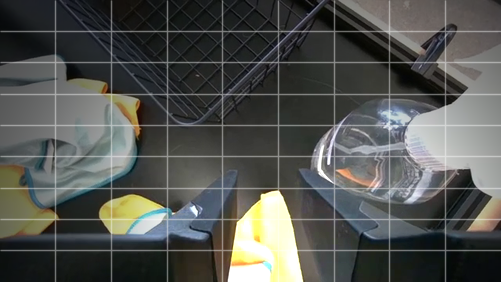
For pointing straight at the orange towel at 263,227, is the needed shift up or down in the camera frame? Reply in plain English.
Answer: Head down to aim at the orange towel at 263,227.
